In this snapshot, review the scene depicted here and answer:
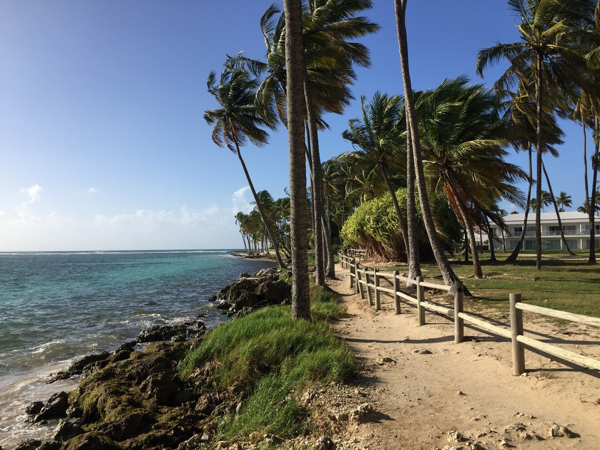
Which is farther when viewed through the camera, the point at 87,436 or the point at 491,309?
the point at 491,309

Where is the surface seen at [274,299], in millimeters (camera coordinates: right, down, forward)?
(-1145, 3302, 16578)

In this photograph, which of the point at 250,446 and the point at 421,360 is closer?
the point at 250,446

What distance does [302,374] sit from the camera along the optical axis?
5320 mm

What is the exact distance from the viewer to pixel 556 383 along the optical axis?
181 inches

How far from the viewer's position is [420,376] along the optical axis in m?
5.58

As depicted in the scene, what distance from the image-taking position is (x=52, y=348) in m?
10.6

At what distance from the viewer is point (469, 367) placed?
567 cm

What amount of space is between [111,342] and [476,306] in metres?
10.5

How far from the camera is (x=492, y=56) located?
701 inches

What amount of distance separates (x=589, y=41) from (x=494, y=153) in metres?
7.00

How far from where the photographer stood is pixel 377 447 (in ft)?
12.0

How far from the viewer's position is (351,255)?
34750mm

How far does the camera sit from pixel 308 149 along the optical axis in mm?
18047

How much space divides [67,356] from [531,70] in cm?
2179

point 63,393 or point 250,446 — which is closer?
point 250,446

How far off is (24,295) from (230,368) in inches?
983

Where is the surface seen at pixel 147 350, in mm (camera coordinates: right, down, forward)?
(-3270, 2690, 8008)

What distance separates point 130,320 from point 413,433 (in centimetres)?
1335

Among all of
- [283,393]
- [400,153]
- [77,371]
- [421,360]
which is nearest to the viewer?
[283,393]

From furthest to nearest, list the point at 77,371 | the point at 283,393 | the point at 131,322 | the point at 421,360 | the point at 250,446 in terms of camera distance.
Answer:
the point at 131,322, the point at 77,371, the point at 421,360, the point at 283,393, the point at 250,446

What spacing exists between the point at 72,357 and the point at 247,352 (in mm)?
6462

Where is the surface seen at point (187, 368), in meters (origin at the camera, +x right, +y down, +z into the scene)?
(-1.92, 2.45, 6.36)
